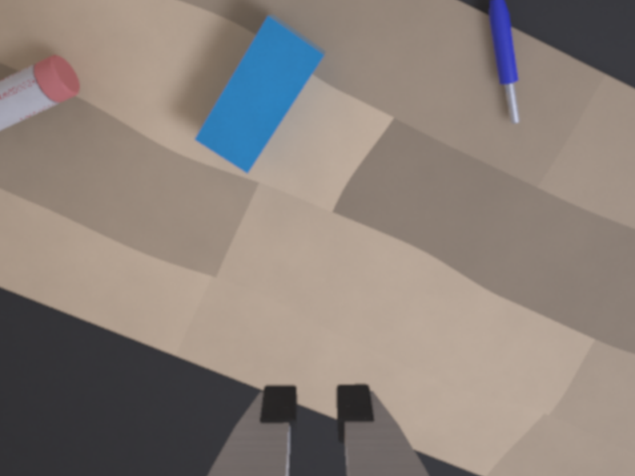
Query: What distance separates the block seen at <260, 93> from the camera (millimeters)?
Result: The block seen at <260, 93> is at a depth of 241 millimeters.
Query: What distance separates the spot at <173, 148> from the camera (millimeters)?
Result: The spot at <173, 148> is at a depth of 270 millimeters.
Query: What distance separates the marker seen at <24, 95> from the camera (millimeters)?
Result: The marker seen at <24, 95> is at a depth of 246 millimeters.
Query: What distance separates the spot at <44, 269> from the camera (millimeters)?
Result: The spot at <44, 269> is at a depth of 297 millimeters.
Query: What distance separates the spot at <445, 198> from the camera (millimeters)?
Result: The spot at <445, 198> is at a depth of 274 millimeters.
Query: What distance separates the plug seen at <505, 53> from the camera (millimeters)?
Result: The plug seen at <505, 53> is at a depth of 242 millimeters.
